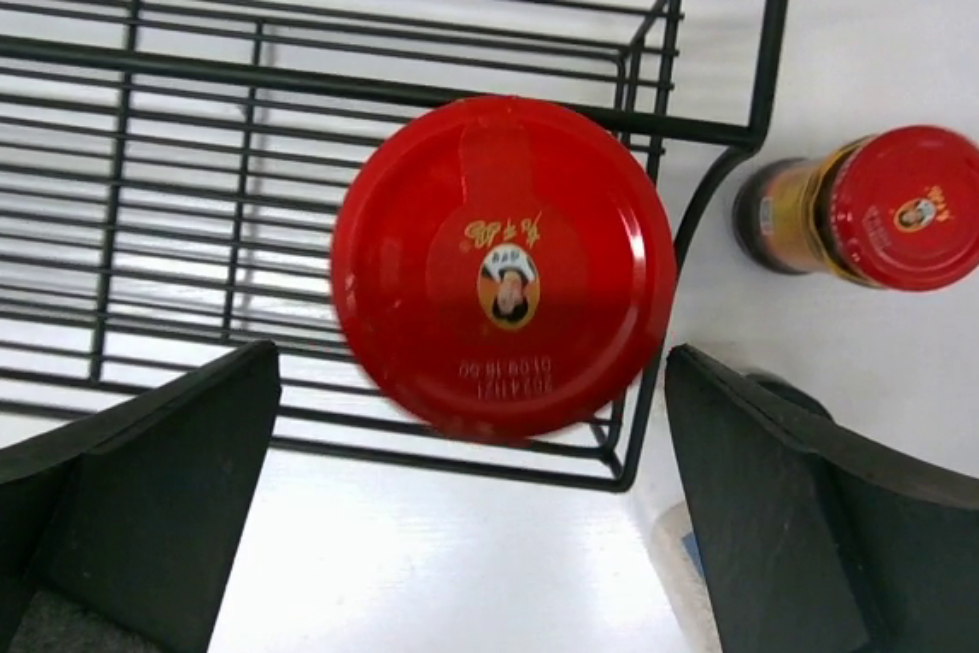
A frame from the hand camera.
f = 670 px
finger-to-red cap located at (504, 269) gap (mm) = 31
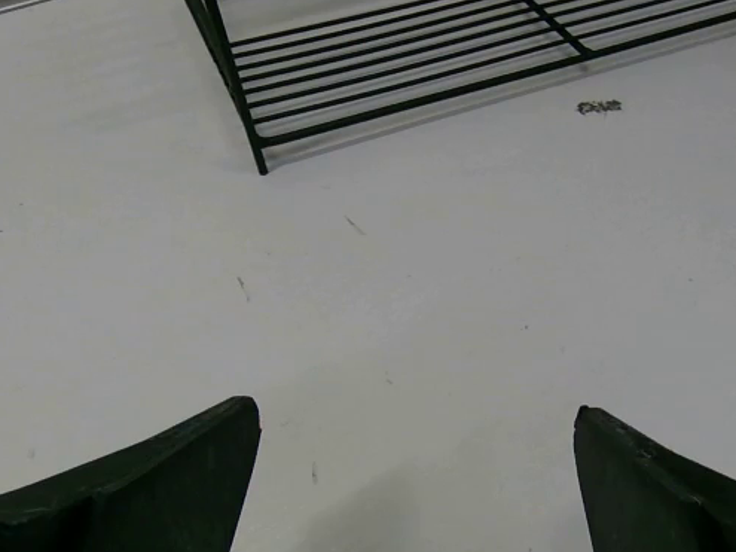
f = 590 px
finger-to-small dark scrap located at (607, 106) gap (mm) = 287
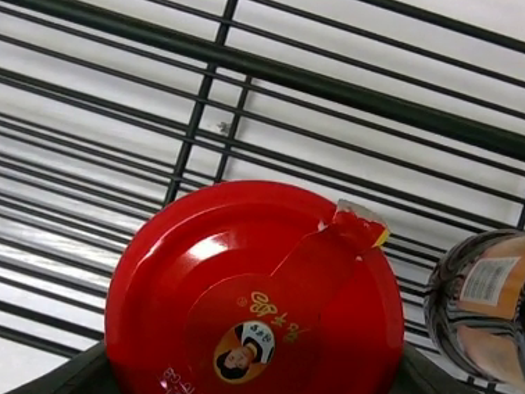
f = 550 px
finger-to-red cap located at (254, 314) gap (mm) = 28
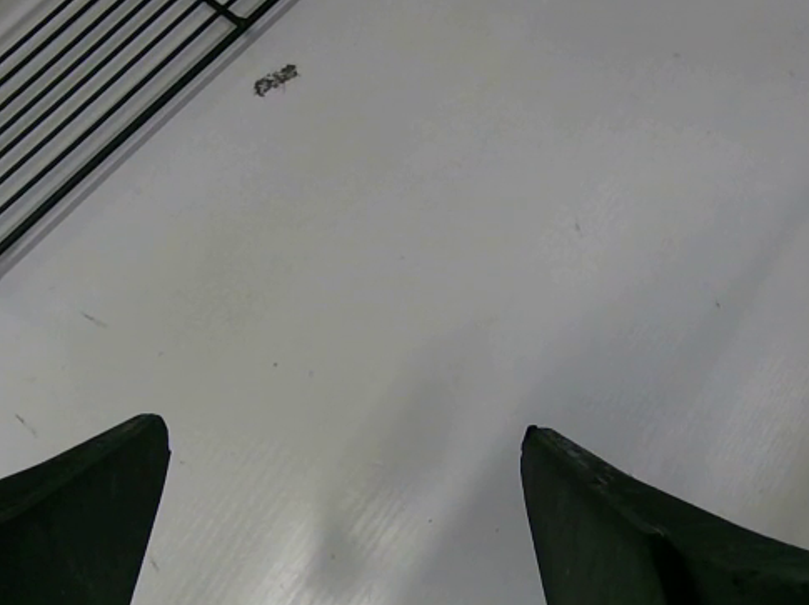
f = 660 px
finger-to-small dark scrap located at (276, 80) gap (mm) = 301
